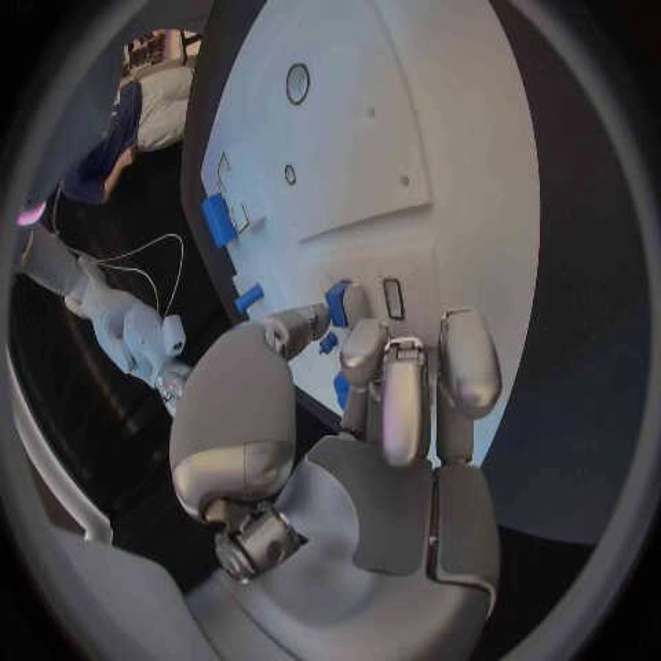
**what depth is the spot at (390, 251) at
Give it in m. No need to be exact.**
About 0.10 m.

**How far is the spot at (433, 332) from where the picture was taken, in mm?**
About 103 mm.

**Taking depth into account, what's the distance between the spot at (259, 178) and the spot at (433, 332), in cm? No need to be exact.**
About 17 cm.

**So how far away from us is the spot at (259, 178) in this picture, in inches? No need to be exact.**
About 5 in.

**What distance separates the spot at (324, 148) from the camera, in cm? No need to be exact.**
About 9 cm.

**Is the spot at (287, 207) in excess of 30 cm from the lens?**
No.

